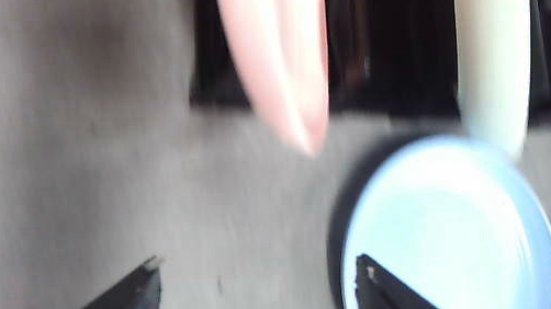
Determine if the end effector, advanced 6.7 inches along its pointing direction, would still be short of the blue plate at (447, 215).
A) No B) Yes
B)

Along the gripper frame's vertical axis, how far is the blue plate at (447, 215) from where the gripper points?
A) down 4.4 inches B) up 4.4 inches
A)

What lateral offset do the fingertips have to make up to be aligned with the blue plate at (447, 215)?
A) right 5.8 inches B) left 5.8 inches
A)

